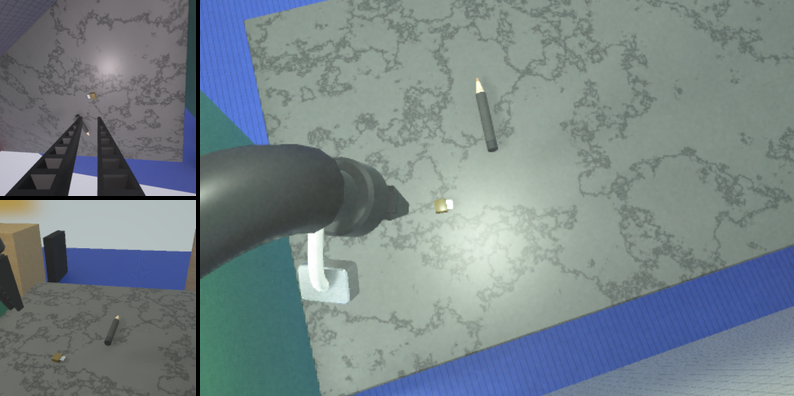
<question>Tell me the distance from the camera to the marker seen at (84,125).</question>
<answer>374 mm</answer>
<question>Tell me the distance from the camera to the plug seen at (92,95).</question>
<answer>277 mm</answer>
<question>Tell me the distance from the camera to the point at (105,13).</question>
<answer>168 mm</answer>
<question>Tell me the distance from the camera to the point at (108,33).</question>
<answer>184 mm</answer>
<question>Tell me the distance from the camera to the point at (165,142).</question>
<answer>336 mm</answer>
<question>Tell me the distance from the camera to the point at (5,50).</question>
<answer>622 mm</answer>
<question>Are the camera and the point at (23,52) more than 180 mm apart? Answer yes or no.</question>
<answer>yes</answer>
